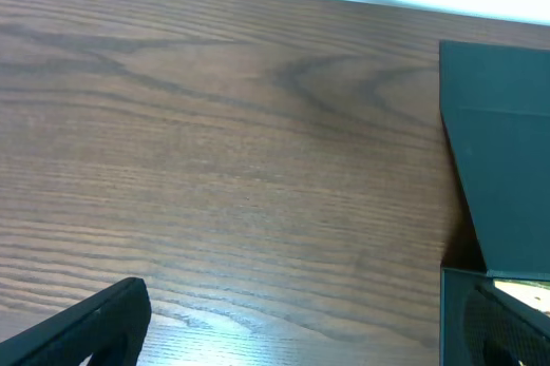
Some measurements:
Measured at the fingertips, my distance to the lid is 13.6 inches.
